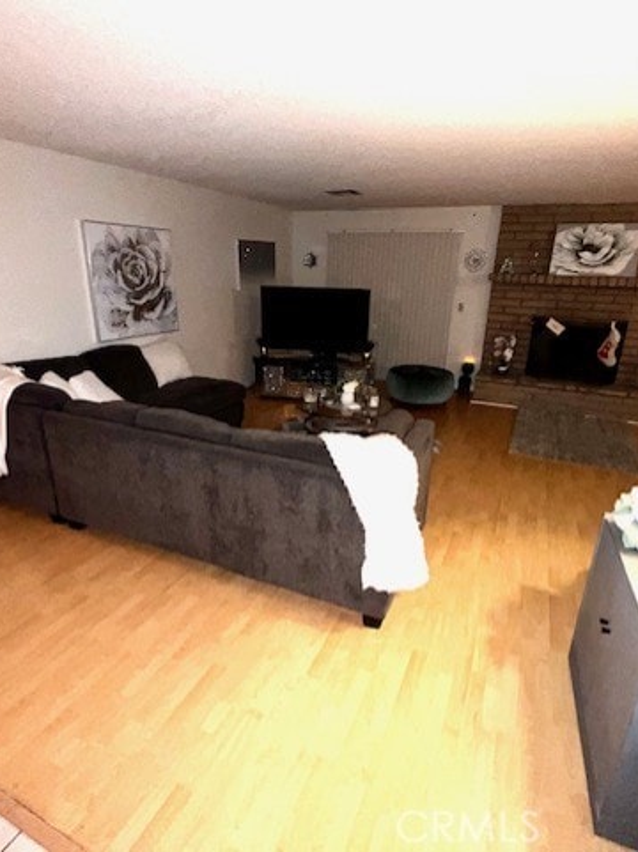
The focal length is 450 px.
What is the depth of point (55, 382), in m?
2.848
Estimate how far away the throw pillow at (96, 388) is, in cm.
304.3
